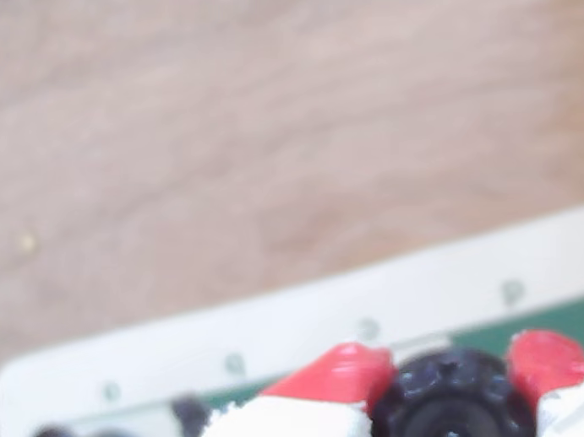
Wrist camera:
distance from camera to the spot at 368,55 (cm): 29
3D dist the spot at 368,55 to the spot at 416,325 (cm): 8
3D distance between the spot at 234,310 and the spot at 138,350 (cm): 3
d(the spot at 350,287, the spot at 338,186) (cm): 3
